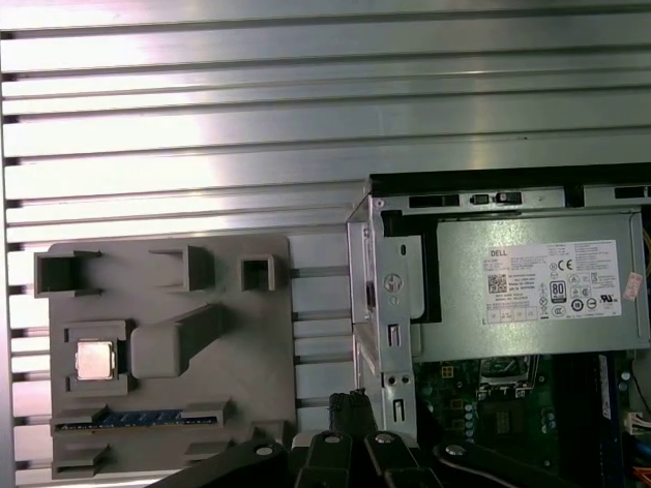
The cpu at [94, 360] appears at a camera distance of 353 mm.
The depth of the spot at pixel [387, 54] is 392 mm.
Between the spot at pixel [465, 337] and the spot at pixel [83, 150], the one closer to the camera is the spot at pixel [465, 337].
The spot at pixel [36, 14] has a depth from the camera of 387 mm.
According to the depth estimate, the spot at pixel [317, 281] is 380 mm from the camera.
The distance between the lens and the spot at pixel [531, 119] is 393 mm.
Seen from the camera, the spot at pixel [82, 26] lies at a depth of 387 mm.
